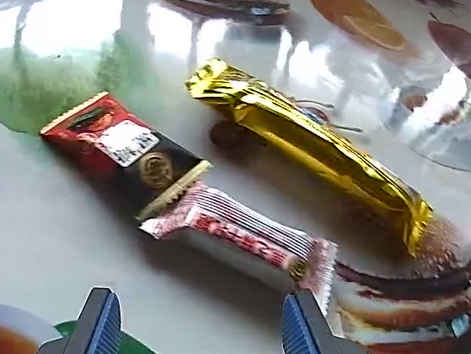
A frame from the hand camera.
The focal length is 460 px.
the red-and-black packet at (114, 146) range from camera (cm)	17.9
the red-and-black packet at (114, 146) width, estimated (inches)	1.1
